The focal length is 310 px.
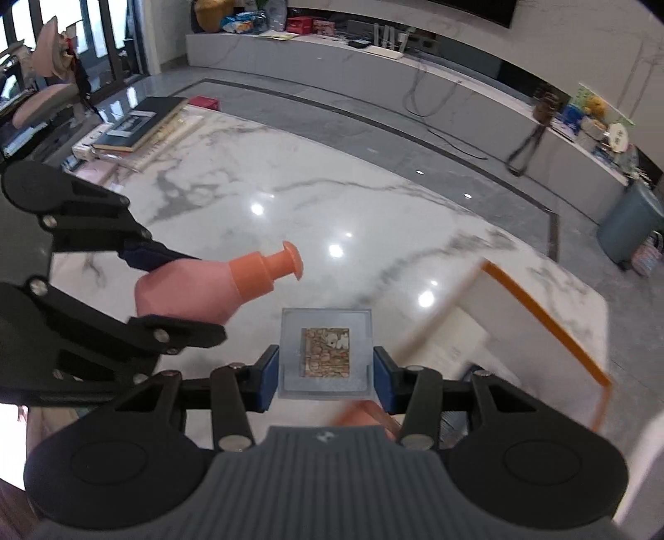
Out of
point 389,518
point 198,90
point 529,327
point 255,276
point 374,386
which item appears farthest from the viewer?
point 198,90

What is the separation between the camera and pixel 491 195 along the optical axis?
3.832ft

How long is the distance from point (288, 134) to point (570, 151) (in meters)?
1.355

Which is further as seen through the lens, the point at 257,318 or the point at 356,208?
the point at 356,208

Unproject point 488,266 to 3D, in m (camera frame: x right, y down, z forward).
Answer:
(0.156, -0.013, 0.278)

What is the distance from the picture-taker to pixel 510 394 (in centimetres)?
7.3

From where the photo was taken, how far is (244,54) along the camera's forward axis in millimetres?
1658

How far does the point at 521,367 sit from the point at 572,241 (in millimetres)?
1176

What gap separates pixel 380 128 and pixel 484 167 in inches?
21.29

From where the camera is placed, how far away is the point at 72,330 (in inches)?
3.46

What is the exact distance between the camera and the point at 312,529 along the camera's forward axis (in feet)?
0.110

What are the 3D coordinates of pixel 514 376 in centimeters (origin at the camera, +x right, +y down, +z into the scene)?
(22.3, 11.7, 31.5)

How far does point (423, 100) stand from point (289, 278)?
1.430m

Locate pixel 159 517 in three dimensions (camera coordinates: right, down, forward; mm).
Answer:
(-26, 36, 32)

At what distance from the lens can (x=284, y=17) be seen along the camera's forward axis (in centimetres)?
151.0

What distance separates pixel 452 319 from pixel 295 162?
1.222 feet

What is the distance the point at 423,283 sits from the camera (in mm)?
395

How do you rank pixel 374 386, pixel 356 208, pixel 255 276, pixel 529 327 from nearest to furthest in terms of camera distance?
pixel 374 386, pixel 255 276, pixel 529 327, pixel 356 208

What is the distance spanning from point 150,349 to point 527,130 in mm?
1623

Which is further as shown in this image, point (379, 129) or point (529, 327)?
point (379, 129)

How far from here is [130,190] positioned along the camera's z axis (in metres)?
0.464

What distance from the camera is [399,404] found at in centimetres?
9.7

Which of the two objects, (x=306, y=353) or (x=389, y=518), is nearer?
(x=389, y=518)
